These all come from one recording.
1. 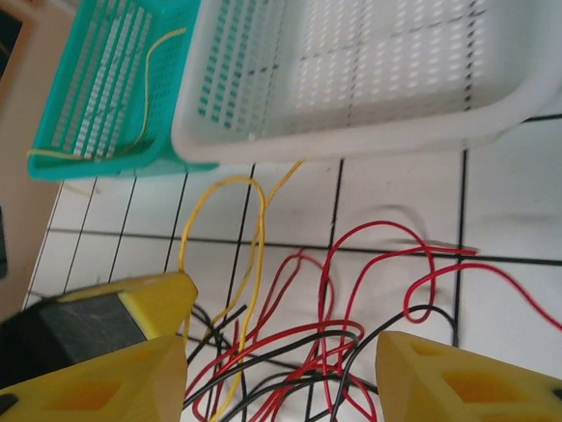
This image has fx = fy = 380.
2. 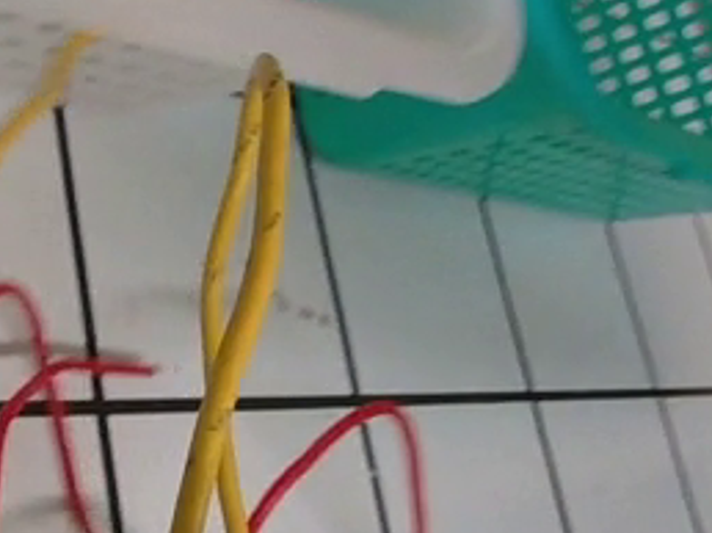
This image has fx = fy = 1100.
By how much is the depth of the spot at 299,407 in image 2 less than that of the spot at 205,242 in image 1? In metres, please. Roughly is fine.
0.08
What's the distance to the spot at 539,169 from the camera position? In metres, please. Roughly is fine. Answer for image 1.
0.26
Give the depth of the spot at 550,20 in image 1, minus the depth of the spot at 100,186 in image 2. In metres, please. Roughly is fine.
-0.11
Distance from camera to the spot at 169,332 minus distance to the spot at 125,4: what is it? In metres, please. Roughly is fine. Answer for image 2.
0.13
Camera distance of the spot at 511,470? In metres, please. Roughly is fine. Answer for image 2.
0.39
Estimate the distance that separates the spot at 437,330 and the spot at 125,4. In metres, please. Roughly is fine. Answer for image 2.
0.24
